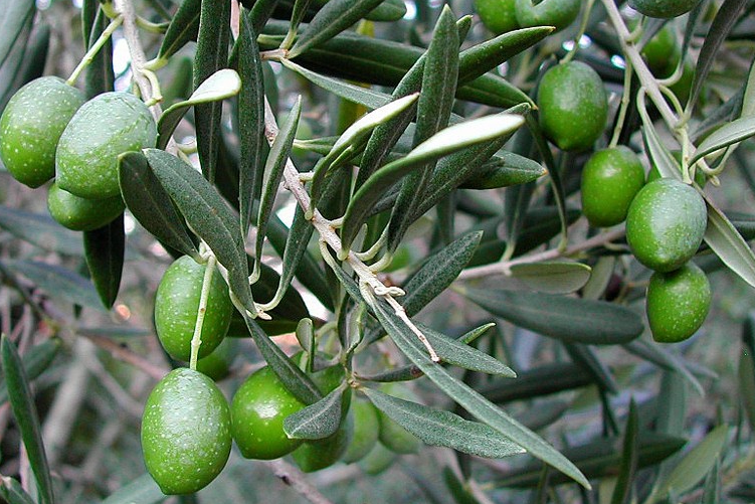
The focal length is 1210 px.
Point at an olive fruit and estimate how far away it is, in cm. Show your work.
Location: (185, 432)
Edges: (182, 494), (188, 369)
Size in the image = sqrt((188 - 182)^2 + (494 - 369)^2) = 125 px
True size ≈ 2.4 cm
Distance = focal length * true size / size in the image = 1210 * 2.4 / 125 = 23.2 cm
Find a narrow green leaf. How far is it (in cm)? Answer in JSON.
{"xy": [212, 49], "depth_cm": 24.3}
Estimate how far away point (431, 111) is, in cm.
22.6
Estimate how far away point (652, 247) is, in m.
0.260
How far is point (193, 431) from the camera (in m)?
0.230
